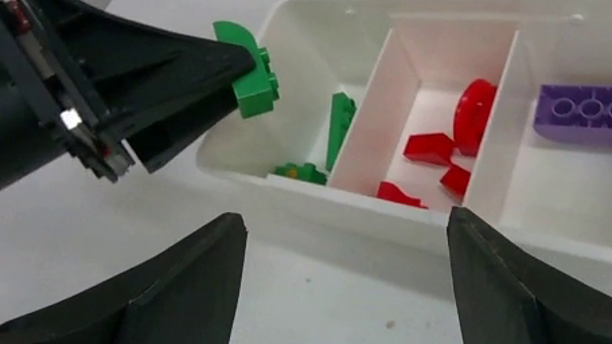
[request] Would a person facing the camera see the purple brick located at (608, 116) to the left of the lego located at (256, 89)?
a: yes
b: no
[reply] a
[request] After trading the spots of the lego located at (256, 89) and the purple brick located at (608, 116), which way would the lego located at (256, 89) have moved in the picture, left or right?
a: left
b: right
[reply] b
